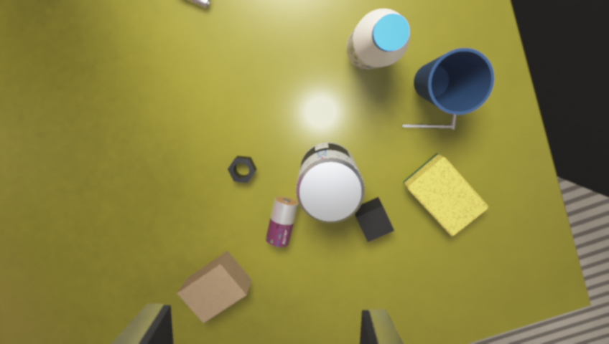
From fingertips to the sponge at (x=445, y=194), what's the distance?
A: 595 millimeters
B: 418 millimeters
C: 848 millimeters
B
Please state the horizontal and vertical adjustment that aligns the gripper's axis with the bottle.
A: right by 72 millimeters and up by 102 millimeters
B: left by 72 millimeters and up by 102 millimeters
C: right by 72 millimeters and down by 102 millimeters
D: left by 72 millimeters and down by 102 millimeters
A
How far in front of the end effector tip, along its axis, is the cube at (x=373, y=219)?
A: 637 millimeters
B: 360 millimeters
B
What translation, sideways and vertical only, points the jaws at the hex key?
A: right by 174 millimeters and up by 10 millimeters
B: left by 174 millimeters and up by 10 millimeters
A
